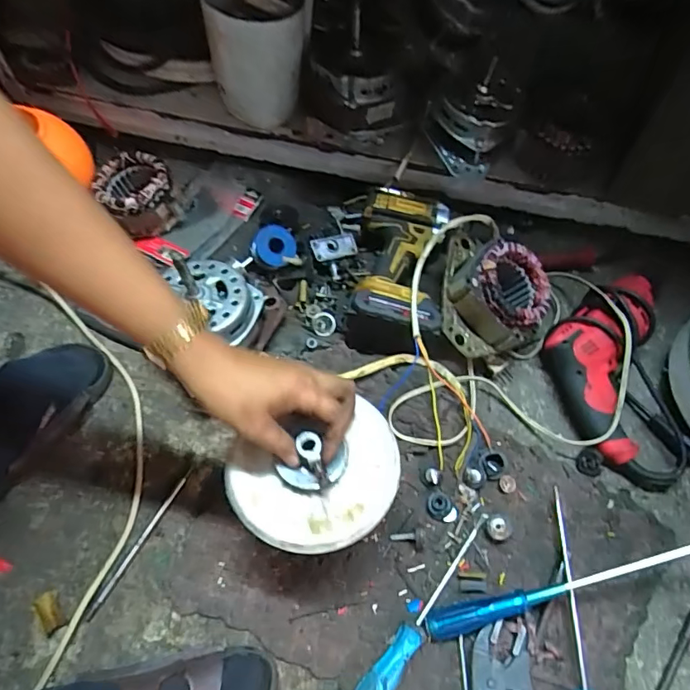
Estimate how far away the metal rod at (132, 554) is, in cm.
54.1
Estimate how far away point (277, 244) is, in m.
0.65
